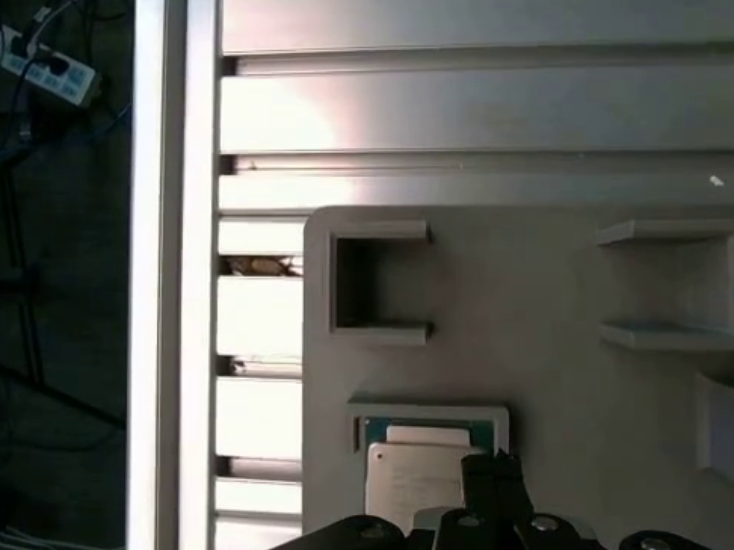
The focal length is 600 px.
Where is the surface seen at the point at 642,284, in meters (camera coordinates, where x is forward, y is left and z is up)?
(0.211, -0.097, -0.003)

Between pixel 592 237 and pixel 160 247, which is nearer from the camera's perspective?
pixel 592 237

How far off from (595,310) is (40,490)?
1231mm

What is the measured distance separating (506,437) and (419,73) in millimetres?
137

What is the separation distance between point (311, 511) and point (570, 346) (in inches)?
4.49

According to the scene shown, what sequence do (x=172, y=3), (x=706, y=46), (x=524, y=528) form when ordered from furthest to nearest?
(x=172, y=3) > (x=706, y=46) > (x=524, y=528)

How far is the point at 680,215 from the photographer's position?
21.3cm

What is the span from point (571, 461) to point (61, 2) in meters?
1.246

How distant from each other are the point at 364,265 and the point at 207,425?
0.090 m

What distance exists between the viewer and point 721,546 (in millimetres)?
209

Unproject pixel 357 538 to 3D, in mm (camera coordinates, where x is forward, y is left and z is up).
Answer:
(113, 2, -49)

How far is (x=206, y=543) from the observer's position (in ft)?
0.786

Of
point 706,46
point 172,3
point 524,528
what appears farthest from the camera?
point 172,3

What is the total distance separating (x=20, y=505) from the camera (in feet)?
3.763

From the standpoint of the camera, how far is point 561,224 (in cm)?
21.5

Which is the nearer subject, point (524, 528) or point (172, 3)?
point (524, 528)

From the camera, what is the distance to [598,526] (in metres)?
0.214

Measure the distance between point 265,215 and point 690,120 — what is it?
0.162m

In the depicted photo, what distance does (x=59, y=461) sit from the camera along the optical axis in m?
1.133

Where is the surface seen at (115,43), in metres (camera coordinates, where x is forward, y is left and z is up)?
(1.096, 0.468, 0.432)

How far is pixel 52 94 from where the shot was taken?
110.5cm

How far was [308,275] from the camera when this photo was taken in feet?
0.750

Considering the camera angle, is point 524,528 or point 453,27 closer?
point 524,528
